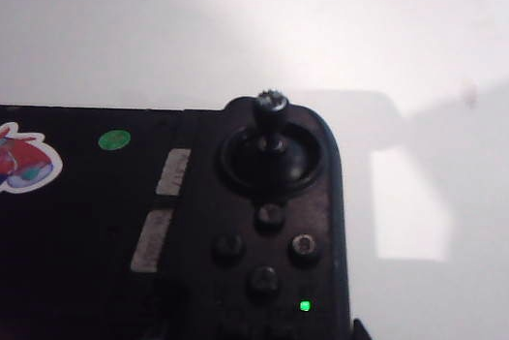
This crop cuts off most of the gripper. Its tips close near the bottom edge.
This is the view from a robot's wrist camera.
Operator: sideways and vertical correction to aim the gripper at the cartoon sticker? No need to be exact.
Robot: 8 centimetres to the left and 1 centimetre up.
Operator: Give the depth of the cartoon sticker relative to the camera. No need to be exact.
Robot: 14 centimetres.
